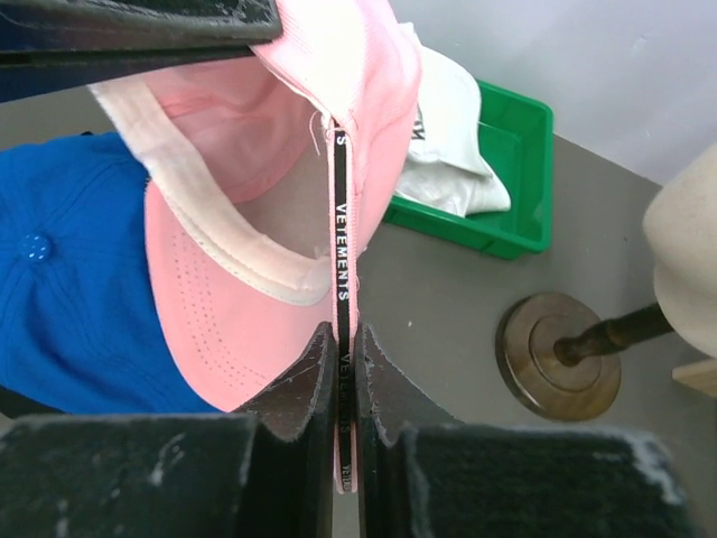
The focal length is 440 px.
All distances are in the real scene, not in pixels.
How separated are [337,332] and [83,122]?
1.826 ft

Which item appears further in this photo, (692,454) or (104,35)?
(692,454)

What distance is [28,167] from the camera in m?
0.245

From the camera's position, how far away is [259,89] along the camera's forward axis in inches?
8.62

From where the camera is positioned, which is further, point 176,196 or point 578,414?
point 578,414

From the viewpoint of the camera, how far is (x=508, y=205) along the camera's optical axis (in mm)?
592

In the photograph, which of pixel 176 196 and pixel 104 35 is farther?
pixel 176 196

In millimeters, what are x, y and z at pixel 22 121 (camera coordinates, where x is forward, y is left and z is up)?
(510, 395, 178)

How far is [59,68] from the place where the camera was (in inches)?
3.96

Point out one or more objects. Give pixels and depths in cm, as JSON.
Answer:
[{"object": "blue hat", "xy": [67, 291], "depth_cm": 22.9}]

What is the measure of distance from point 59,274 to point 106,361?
0.172ft

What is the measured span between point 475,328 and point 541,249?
12.2 cm

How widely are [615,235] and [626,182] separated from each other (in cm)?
11.3

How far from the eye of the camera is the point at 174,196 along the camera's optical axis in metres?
0.228

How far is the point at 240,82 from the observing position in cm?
21.2

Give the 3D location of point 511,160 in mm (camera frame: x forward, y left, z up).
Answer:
(644, -225, 165)

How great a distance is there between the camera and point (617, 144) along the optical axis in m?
0.667

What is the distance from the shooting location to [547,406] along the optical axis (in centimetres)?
48.3
